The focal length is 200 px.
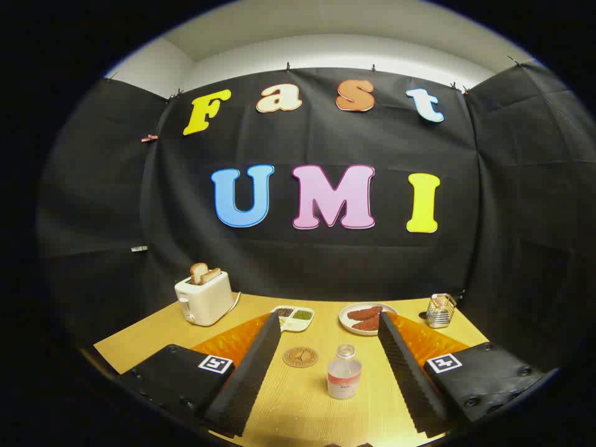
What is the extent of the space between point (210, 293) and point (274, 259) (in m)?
0.35

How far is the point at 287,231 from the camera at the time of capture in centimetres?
84.8

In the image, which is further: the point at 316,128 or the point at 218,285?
the point at 316,128

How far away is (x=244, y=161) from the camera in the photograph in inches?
34.71

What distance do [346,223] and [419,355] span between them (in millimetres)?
753

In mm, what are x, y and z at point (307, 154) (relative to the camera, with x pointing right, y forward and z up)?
(32, 831, 341)

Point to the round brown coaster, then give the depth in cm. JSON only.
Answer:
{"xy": [300, 356], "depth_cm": 39.7}

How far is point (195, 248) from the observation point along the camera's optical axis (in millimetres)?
933

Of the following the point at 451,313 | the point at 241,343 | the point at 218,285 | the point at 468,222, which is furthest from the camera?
the point at 468,222

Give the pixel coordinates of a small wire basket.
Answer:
(440, 311)

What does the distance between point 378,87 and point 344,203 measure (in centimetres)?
75.8

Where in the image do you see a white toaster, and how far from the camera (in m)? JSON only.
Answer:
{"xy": [203, 298], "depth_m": 0.540}

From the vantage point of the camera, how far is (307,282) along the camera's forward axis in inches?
32.98

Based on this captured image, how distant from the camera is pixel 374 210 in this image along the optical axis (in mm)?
784

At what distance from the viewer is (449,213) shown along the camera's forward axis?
28.32 inches

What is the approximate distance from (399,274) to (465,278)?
14.92 inches

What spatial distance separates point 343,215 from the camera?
0.81 meters

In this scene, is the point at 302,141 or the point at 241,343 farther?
the point at 302,141

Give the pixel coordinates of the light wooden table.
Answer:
(310,403)

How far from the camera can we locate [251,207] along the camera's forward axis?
2.869ft

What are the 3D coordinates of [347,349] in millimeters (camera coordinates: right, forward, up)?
(63, 235, -209)

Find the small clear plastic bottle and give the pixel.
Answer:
(344, 372)
